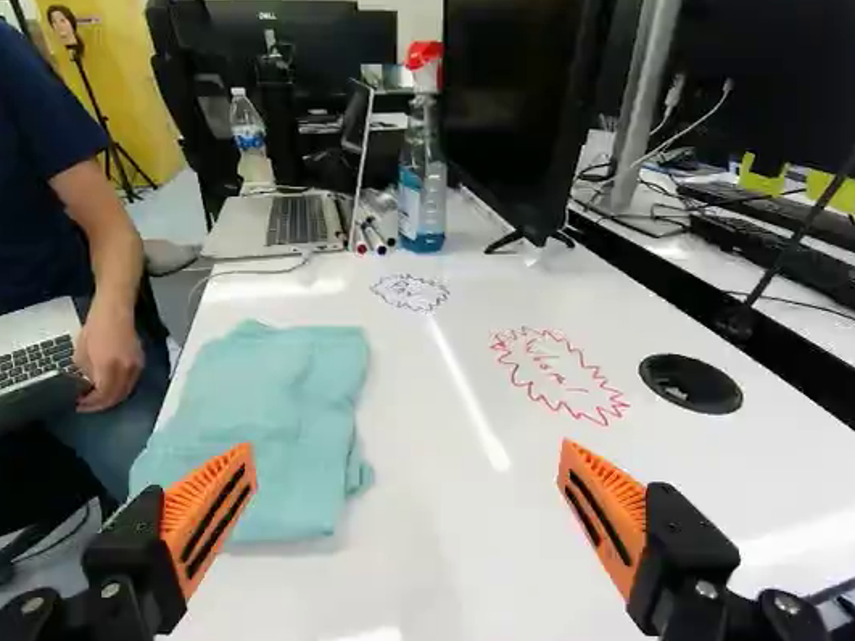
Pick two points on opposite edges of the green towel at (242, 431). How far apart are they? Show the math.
True size: about 15.7 cm
Edges: (158, 431), (355, 431)
Size in the image = 355 - 158 = 197 px
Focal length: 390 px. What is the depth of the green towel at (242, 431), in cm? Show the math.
Depth = focal length * true size / size in the image = 390 * 15.7 / 197 = 31.1 cm
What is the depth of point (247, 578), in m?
0.231
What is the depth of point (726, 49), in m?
0.524
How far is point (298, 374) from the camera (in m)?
0.363
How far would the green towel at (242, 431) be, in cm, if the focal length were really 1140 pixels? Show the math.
Depth = focal length * true size / size in the image = 1140 * 15.7 / 197 = 90.9 cm
